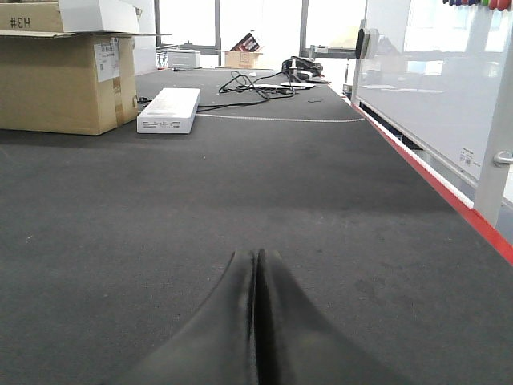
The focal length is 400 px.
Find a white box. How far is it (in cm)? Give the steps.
Location: (170, 114)
Opposite edges: (143, 111), (195, 111)
Size in pixels = 195 - 143 = 52 px
Real size ≈ 14.7 cm
Depth = focal length · real size / size in pixels = 400 · 14.7 / 52 = 113.1 cm
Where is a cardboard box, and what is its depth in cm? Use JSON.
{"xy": [62, 83], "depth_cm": 97.5}
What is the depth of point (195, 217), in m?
0.59
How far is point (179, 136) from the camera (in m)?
1.04
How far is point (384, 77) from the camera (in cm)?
131.1
